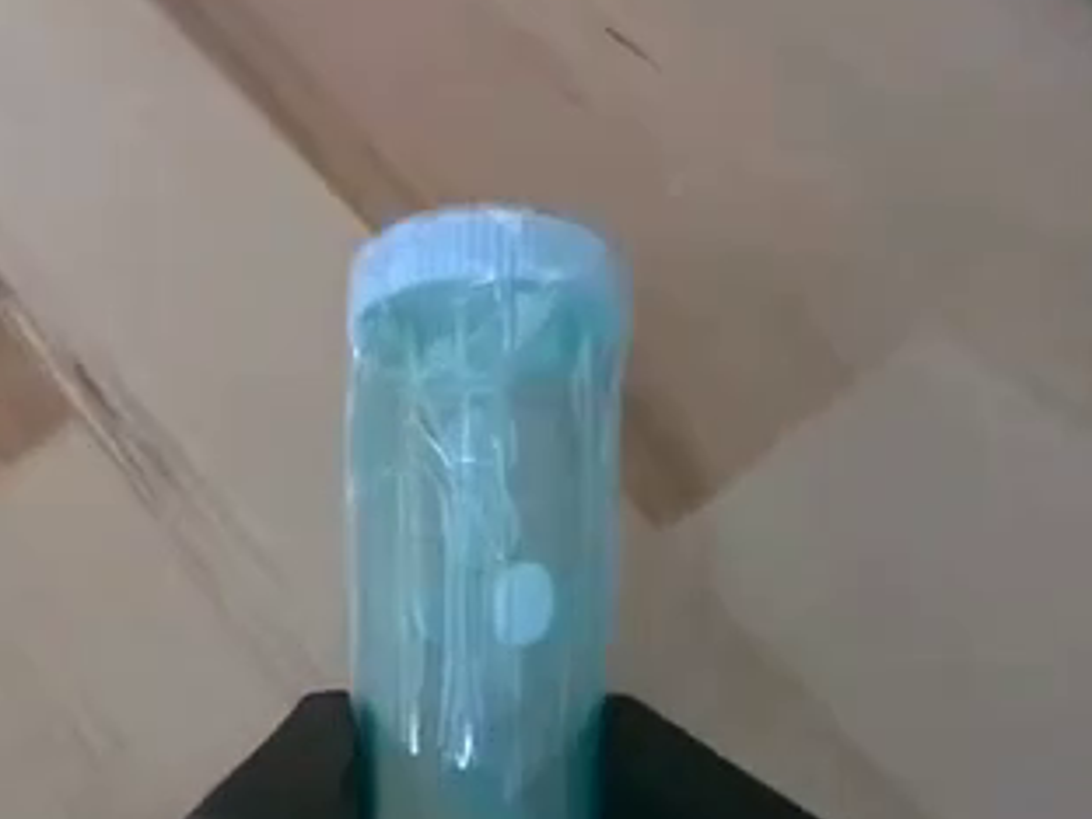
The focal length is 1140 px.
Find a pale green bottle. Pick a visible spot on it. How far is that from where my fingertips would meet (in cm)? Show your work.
Where the fingertips would meet: at (493, 753), depth ≈ 11.0 cm
Pale green bottle: at (481, 582), depth ≈ 10.1 cm
Forward = object depth − fingertip depth = 10.1 − 11.0 = -0.9 cm
Right of the fingertips ≈ -0.2 cm
Down from the fingertips ≈ -1.7 cm
Distance = √(forward² + right² + down²) = √((-0.9)² + (-0.2)² + (-1.7)²) = 1.9 cm
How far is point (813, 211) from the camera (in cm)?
14.3
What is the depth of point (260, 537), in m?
0.135
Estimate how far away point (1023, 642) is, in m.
0.123
